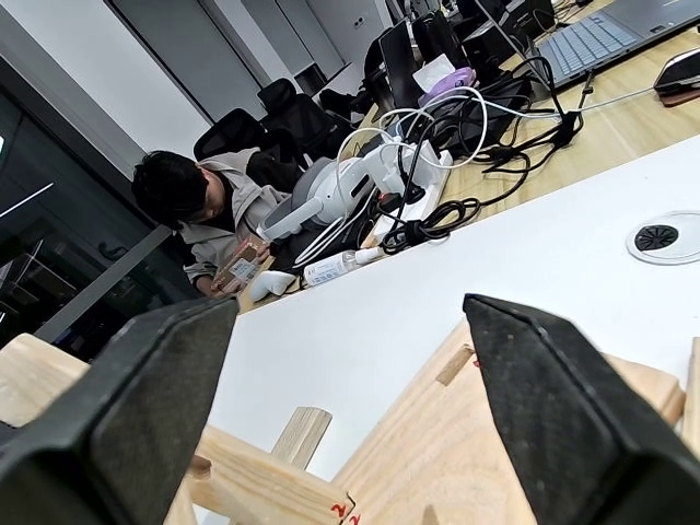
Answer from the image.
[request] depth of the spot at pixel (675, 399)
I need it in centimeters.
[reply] 17.6
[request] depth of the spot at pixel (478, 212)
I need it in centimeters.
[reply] 44.1
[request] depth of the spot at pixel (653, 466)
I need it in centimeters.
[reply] 4.3
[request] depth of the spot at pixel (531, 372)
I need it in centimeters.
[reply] 6.7
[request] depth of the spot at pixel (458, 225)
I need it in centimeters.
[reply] 44.0
